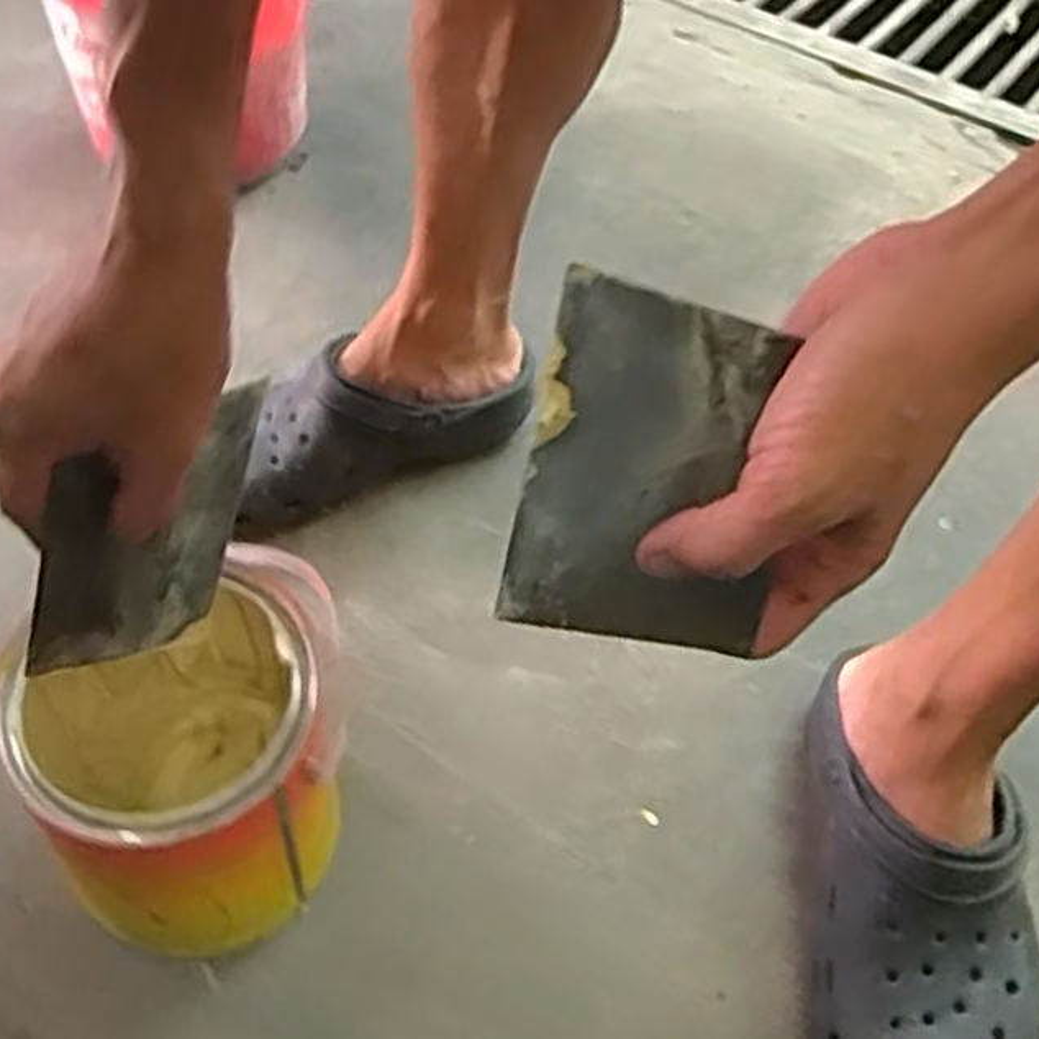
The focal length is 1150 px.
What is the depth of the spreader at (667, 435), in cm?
37.5
